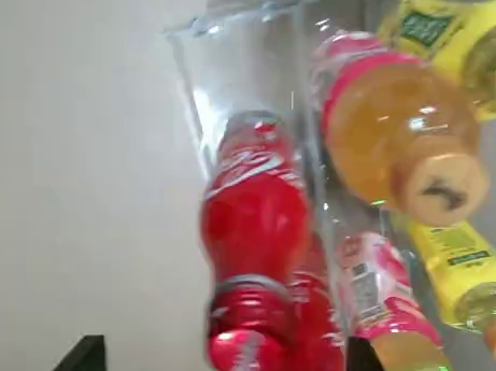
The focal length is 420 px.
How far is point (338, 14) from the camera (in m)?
0.387
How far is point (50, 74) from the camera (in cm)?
42.5
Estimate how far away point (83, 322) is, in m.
0.584
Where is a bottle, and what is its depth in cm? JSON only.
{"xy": [398, 128], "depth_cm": 16.3}
